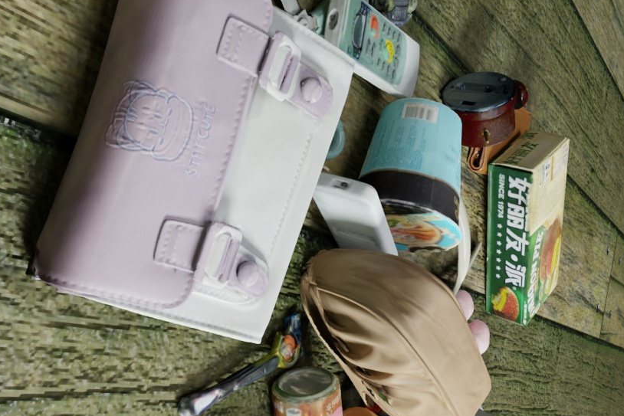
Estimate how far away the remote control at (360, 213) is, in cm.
59.7
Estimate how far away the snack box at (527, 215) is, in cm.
93.1
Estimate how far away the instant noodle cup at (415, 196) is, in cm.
65.7
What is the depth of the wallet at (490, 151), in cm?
90.9
